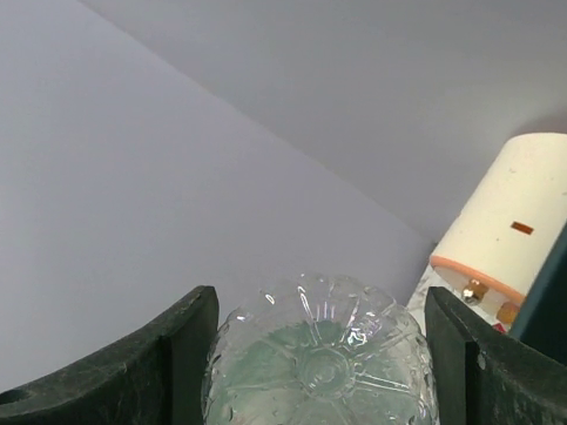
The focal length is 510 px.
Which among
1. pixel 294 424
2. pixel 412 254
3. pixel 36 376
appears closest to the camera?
pixel 294 424

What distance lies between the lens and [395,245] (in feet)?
3.50

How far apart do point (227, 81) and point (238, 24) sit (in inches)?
8.33

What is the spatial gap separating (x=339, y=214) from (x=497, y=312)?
1.816 ft

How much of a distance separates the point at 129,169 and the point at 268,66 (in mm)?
335

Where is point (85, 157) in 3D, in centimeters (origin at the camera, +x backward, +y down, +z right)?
(-91.8, -9.2, -33.5)

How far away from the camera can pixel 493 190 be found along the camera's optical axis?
513mm

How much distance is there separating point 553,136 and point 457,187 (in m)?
0.30

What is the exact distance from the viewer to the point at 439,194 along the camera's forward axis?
840 millimetres

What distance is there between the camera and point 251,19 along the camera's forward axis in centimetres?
66.2

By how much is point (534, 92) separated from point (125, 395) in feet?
1.64

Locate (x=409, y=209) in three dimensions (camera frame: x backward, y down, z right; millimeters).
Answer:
(-988, -6, 250)

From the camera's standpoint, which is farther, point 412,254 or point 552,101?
point 412,254

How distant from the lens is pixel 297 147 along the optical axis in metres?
1.02

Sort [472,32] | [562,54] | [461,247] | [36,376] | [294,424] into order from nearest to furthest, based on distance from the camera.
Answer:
[294,424], [562,54], [472,32], [461,247], [36,376]

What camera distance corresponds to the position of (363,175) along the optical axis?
3.170ft

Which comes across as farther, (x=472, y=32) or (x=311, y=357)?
(x=472, y=32)

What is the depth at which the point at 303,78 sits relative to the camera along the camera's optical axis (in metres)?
0.73

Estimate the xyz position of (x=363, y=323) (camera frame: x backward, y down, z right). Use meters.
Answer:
(-0.142, 0.032, 0.023)

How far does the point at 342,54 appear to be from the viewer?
24.33 inches

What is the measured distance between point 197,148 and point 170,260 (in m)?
0.21

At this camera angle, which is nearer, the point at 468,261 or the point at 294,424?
the point at 294,424

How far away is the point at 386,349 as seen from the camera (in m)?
0.14
